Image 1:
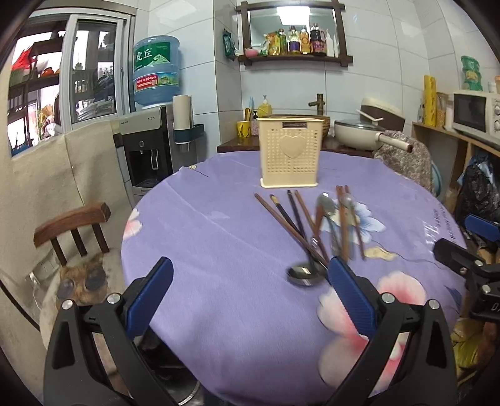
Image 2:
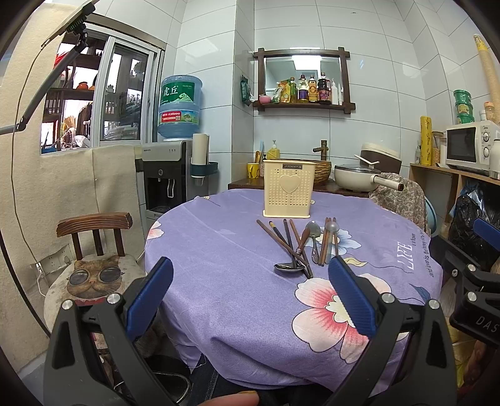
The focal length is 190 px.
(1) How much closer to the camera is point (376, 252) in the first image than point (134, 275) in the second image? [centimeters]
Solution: 17.4 cm
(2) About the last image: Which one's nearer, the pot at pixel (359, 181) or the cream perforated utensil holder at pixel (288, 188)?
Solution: the cream perforated utensil holder
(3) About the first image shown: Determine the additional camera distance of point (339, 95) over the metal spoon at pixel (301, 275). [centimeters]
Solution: 84.7 cm
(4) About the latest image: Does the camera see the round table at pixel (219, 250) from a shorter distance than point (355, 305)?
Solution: no
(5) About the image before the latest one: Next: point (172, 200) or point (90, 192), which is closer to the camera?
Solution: point (172, 200)
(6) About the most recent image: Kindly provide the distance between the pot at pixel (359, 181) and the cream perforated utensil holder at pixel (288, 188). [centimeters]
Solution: 58.1 cm
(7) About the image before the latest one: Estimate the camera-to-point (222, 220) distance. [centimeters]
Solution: 32.3 cm
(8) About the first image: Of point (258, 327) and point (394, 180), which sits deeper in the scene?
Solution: point (394, 180)
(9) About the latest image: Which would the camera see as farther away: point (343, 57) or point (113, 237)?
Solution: point (343, 57)
